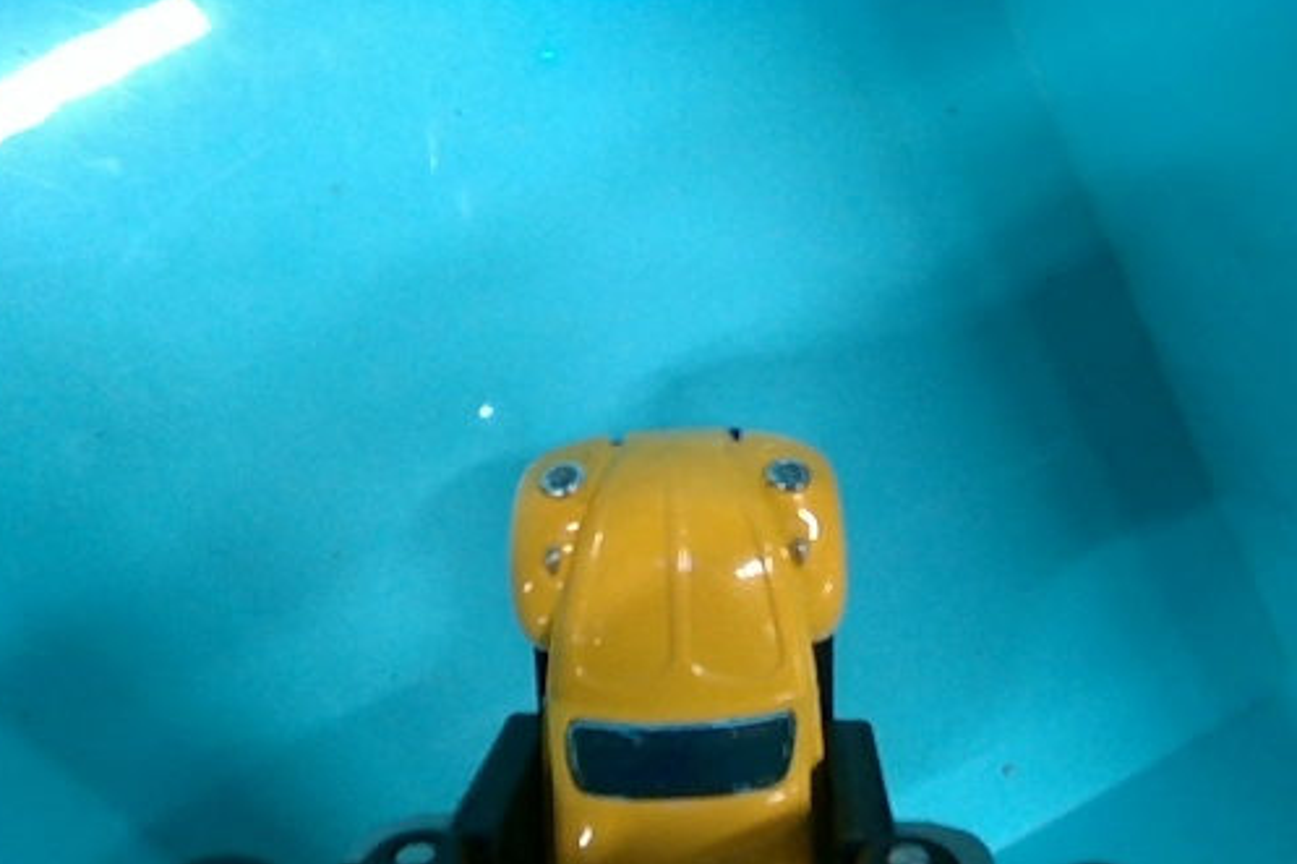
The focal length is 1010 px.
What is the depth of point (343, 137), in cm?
15.8
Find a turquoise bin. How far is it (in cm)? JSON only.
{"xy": [1081, 155], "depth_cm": 17.2}
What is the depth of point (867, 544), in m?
0.20
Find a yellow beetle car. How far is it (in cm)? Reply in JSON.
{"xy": [677, 554], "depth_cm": 13.4}
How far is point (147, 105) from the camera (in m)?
0.15
